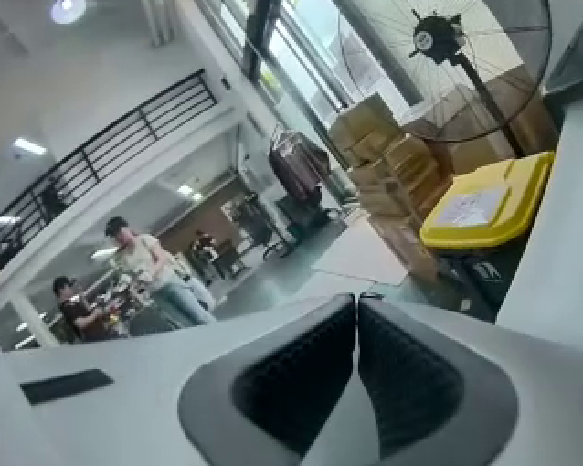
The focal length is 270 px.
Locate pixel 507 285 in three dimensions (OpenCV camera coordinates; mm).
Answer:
(645, 205, 703)

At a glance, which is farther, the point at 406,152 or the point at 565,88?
the point at 406,152

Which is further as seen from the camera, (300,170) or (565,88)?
(300,170)

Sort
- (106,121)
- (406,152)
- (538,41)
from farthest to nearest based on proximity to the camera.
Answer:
(106,121) > (406,152) > (538,41)

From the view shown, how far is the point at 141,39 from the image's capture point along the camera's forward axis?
4.56 metres

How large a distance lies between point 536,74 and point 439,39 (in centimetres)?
34.4

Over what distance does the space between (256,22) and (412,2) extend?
2654 millimetres

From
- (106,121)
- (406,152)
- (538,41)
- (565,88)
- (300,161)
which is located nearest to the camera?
(565,88)

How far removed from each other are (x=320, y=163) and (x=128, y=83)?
13.869ft

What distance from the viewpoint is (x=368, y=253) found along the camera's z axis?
93.47 inches

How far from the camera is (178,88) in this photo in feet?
15.92

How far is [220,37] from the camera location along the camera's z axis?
3869mm

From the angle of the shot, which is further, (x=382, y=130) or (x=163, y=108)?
(x=163, y=108)

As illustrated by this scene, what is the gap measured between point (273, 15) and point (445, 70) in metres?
2.47

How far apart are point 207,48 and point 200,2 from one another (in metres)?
0.93

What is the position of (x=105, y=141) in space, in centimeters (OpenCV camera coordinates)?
(-353.0, -145.9, 465.4)

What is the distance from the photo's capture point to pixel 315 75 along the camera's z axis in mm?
2457

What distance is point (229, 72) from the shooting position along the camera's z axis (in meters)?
3.97

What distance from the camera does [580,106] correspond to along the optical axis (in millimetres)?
192

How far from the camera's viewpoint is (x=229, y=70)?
3961 mm

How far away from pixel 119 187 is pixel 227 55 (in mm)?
2881

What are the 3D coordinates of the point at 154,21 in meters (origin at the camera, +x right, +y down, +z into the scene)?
(-2.841, -3.699, 4.093)

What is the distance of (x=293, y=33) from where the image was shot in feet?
7.46
